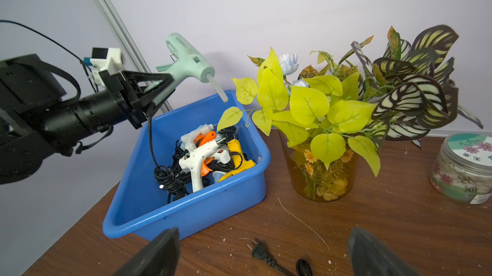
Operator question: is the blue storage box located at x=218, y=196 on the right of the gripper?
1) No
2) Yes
1
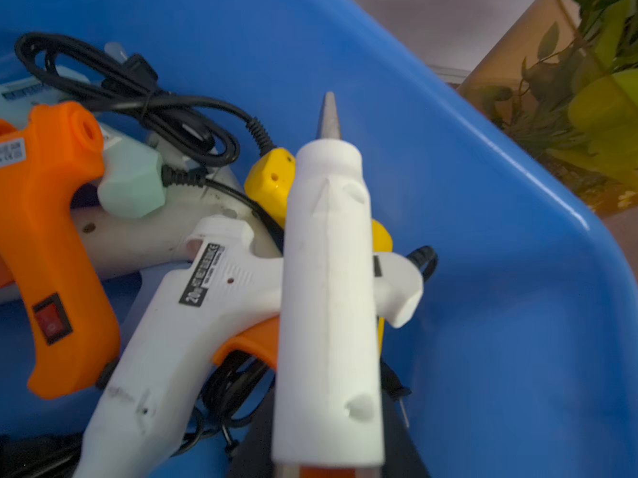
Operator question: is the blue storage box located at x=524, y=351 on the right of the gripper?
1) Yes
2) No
1
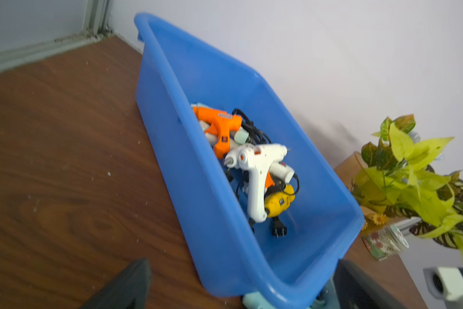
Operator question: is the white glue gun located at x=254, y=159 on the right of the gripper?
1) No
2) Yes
2
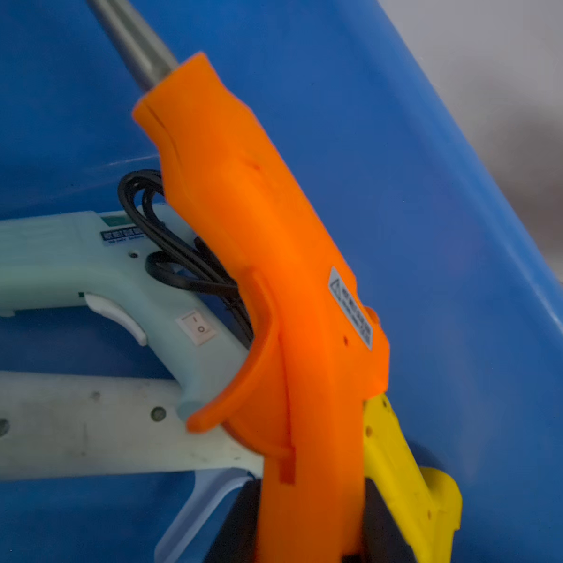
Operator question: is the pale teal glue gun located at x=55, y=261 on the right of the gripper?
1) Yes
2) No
2
